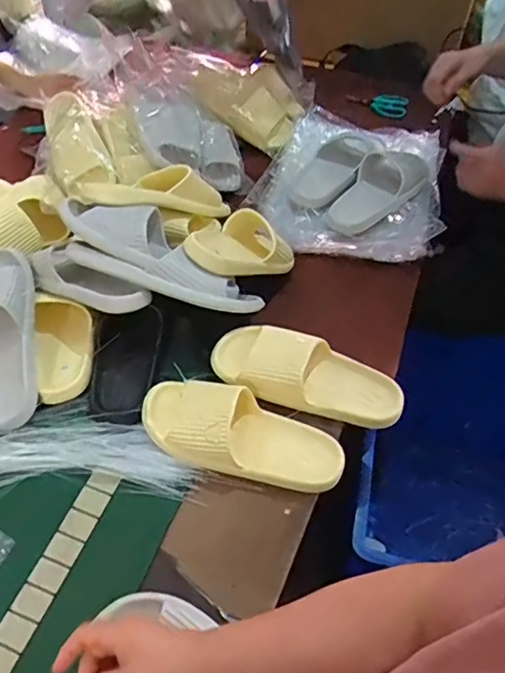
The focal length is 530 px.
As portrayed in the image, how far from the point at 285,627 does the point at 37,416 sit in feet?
1.406

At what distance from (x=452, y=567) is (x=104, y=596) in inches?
15.17

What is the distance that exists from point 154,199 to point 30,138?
0.555 metres

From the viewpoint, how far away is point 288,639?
469mm

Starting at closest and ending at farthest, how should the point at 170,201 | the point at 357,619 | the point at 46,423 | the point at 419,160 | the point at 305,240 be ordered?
the point at 357,619 < the point at 46,423 < the point at 170,201 < the point at 305,240 < the point at 419,160

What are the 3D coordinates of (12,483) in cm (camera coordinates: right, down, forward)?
(-30.1, 18.5, 67.0)

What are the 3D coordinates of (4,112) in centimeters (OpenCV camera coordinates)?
(-62.0, -55.9, 133.4)

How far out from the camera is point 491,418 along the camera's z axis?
121.7 centimetres

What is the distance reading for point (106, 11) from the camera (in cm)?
171.5

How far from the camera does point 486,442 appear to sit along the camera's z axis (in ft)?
4.121

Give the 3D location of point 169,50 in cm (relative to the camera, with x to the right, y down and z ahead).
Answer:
(-18.9, -65.1, 121.3)

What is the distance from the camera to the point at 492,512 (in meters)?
1.210

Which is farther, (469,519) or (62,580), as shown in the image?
(469,519)

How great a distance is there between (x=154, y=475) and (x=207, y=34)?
1308mm

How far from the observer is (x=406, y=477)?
4.164 ft

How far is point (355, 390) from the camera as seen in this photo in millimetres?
735

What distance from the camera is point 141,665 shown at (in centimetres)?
47.9

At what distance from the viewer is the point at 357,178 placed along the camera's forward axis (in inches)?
40.46

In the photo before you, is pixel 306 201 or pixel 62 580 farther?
pixel 306 201

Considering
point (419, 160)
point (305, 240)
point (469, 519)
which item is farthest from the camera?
point (469, 519)

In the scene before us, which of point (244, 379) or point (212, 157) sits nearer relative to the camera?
point (244, 379)

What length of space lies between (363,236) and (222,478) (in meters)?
0.507

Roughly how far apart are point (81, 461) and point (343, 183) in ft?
2.253
